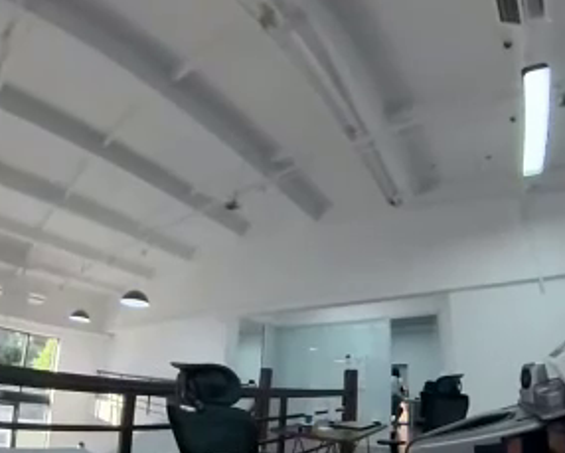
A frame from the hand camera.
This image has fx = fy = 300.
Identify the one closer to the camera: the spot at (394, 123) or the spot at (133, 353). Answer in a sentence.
The nearer one is the spot at (394, 123).

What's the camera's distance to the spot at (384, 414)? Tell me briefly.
Maybe 4.39 metres.

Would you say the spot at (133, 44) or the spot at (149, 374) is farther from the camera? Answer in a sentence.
The spot at (149, 374) is deeper.

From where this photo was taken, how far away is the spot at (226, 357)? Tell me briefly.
Around 4.59 metres.

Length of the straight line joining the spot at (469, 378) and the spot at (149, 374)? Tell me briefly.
Straight line: 5.64 metres.

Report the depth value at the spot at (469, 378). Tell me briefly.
About 2.86 metres from the camera.

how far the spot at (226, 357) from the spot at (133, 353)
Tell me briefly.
Close to 2.73 metres.

